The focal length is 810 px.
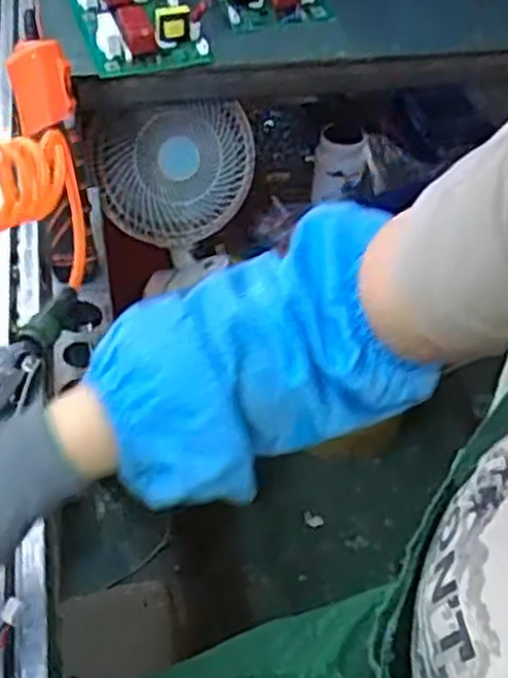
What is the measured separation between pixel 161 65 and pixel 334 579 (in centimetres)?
84.6

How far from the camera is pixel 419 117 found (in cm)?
140.6

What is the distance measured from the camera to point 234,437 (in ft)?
1.327

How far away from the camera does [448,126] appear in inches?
55.20

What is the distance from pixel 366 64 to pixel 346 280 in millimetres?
562

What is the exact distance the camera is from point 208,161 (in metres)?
1.009

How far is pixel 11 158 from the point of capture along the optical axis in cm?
55.5

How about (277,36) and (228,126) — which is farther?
(228,126)

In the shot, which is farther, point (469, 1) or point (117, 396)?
point (469, 1)

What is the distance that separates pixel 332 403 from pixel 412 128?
42.10 inches

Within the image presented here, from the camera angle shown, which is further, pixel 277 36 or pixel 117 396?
pixel 277 36

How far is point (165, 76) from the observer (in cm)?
85.0

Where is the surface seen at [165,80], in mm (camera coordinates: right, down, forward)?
(-95, -267, 853)

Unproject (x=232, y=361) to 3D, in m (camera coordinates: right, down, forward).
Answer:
(-0.012, 0.012, 0.412)

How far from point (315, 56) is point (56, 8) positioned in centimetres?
29.3

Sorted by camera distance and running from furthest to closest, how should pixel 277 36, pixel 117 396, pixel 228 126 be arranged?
pixel 228 126 → pixel 277 36 → pixel 117 396

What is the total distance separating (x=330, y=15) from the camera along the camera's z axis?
935 mm

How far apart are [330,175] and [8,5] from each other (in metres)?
0.502

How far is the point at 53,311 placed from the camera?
582mm

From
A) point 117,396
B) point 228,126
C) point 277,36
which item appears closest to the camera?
point 117,396

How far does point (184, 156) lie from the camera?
999mm

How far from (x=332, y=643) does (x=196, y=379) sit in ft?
0.789

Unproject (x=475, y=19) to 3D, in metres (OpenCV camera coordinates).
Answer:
(0.260, -0.379, 1.015)
